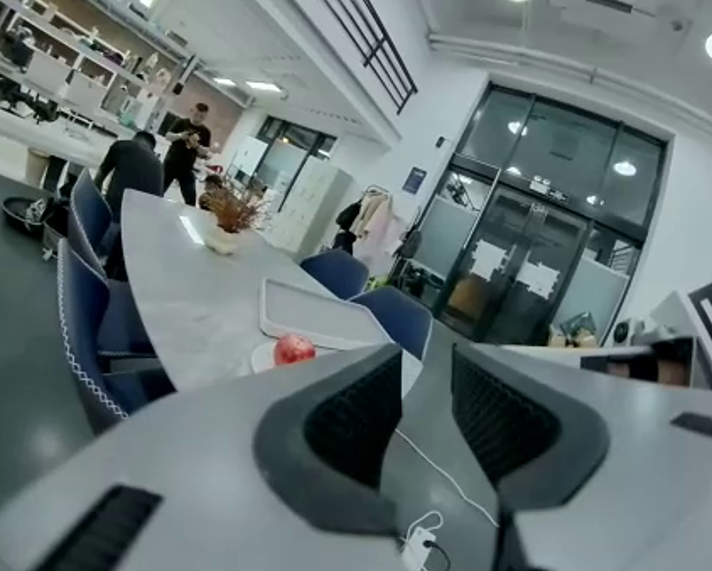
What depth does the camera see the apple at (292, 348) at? 0.502 m
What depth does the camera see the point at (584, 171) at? 2.676 m
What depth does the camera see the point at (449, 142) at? 3.563 m
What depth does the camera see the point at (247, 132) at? 6.009 m
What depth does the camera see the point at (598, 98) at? 2.112 m
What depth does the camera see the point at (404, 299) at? 1.161 m
